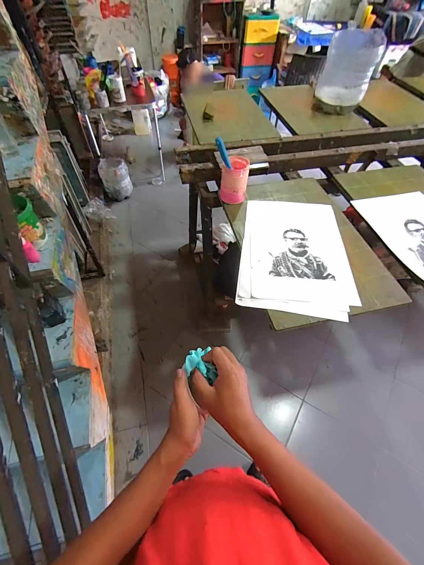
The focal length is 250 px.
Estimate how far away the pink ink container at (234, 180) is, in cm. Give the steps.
Edges: (236, 155), (232, 204)
True span ≈ 17.5 cm
Span in the image = √((236 - 232)² + (204 - 155)²) = 49 px
Depth = focal length · true span / span in the image = 250 · 17.5 / 49 = 89.3 cm
